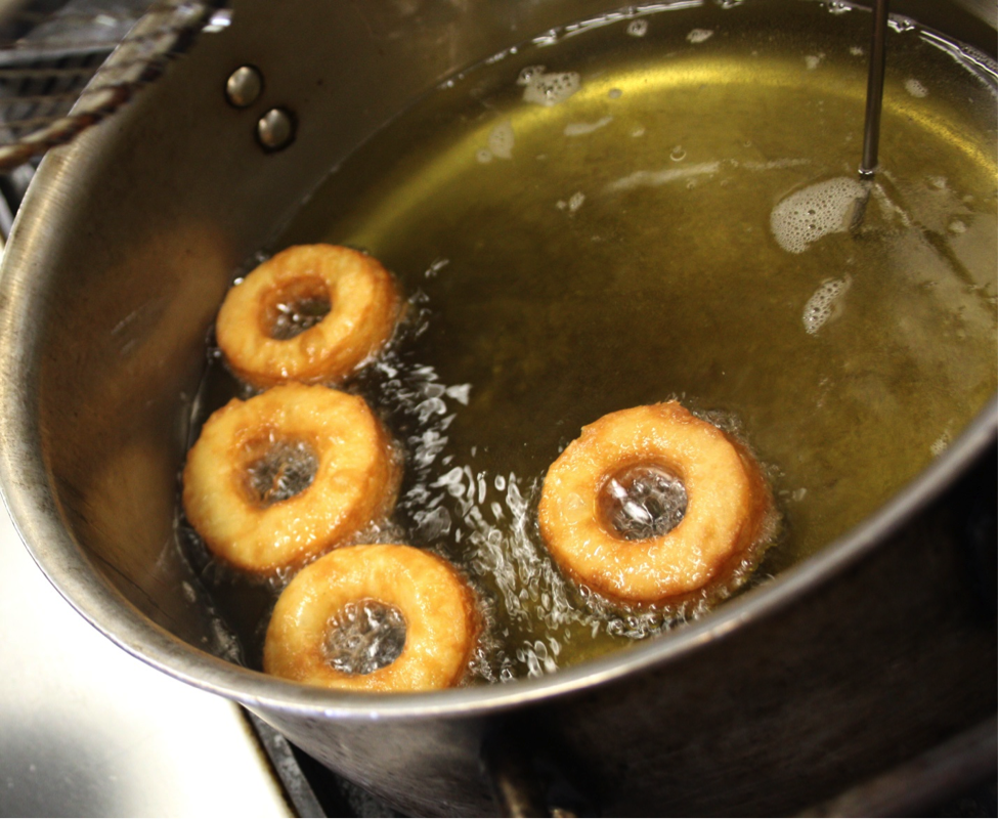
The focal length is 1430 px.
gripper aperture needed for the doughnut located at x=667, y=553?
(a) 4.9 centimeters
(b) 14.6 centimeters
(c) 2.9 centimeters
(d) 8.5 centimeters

(d)

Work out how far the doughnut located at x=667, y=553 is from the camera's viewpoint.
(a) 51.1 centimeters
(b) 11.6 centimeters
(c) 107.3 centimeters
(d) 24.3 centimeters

(a)

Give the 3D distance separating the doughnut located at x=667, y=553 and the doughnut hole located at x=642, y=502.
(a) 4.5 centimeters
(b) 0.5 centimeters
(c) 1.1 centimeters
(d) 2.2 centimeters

(a)

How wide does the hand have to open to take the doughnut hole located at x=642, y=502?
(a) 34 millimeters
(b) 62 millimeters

(a)

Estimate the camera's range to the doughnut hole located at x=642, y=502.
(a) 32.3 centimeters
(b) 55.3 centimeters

(b)

